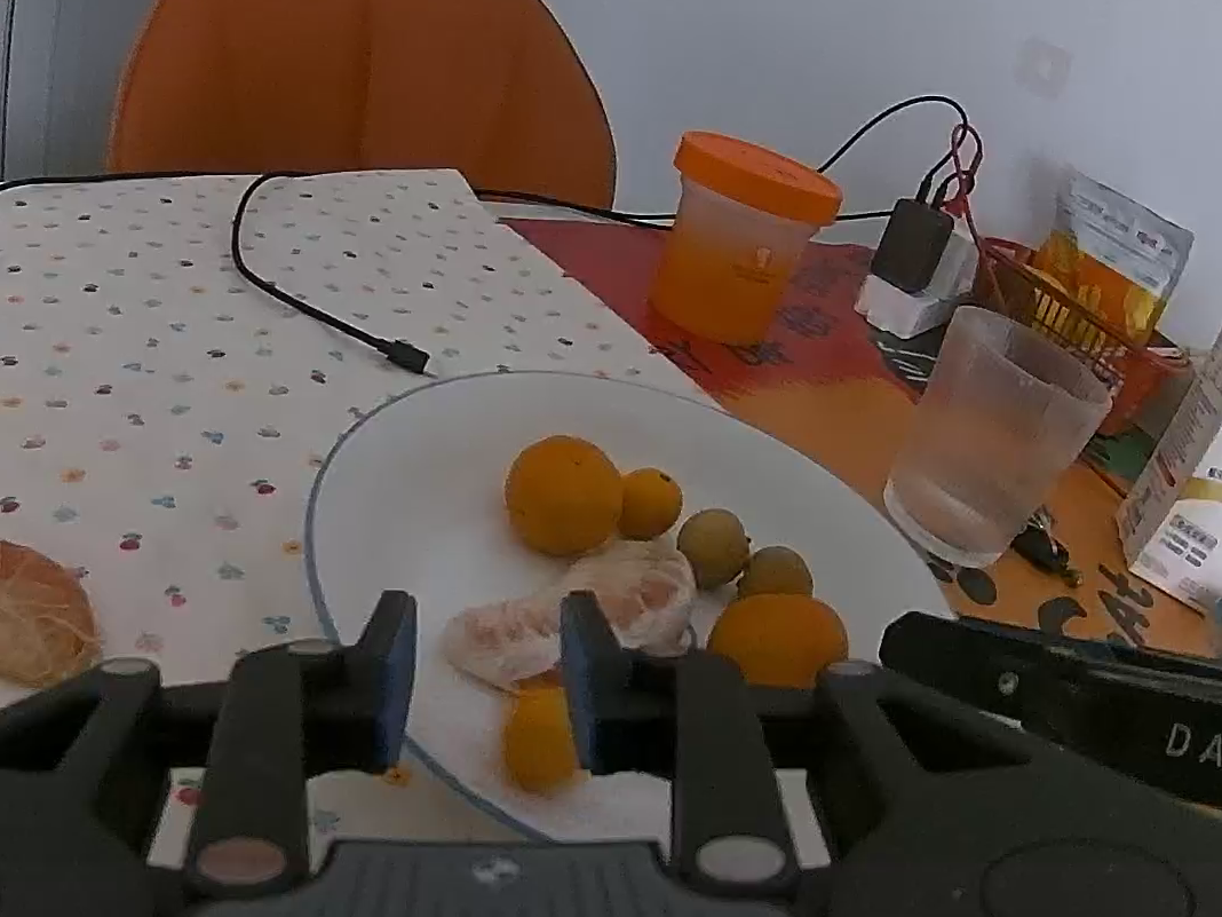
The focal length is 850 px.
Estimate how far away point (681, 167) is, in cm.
47.8
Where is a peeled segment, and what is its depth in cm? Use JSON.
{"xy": [644, 587], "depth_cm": 25.3}
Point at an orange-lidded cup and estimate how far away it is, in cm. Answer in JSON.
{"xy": [752, 205], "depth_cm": 45.5}
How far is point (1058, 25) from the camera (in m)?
0.652
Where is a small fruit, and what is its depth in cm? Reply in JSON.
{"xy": [714, 542], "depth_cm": 28.2}
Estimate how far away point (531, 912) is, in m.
0.053
